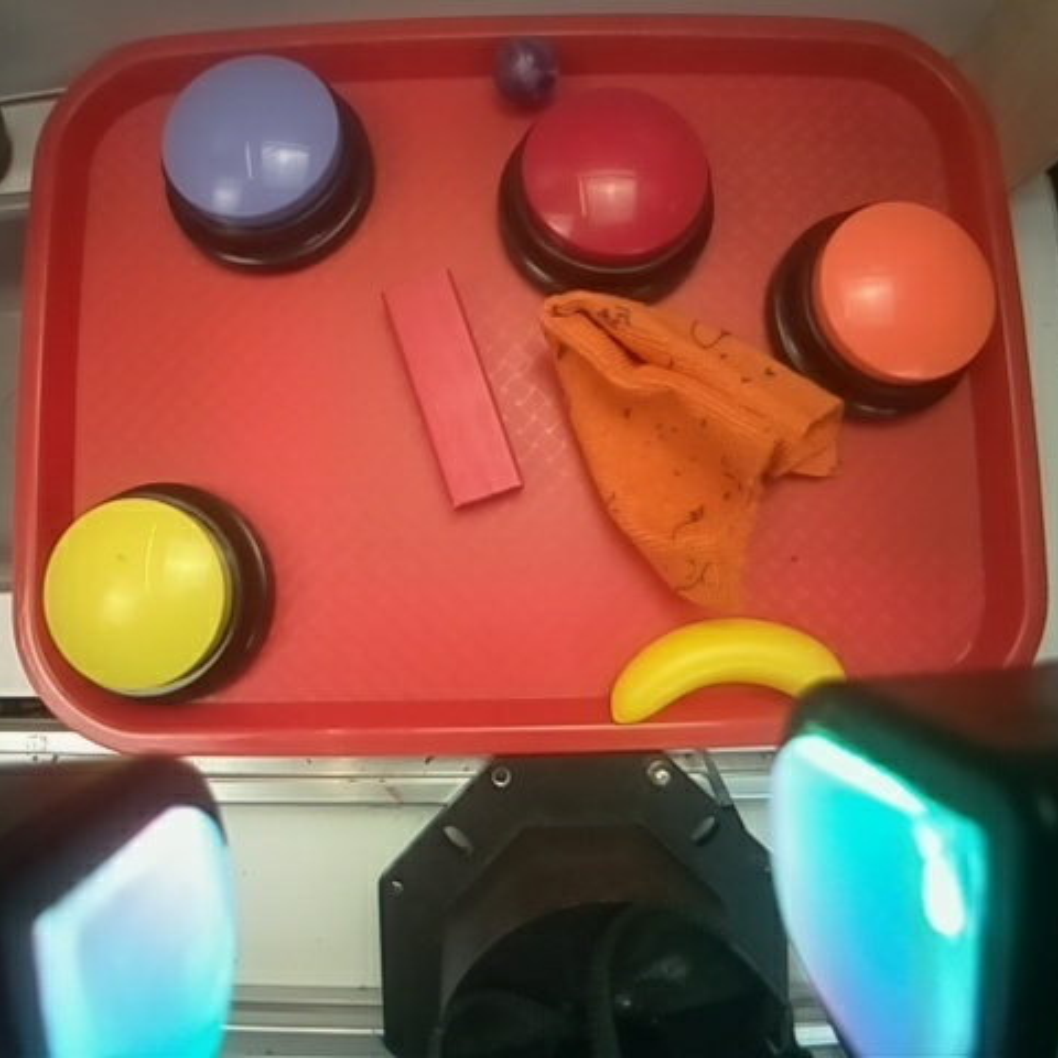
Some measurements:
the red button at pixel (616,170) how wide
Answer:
70 mm
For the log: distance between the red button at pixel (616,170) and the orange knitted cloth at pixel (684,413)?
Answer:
97 mm
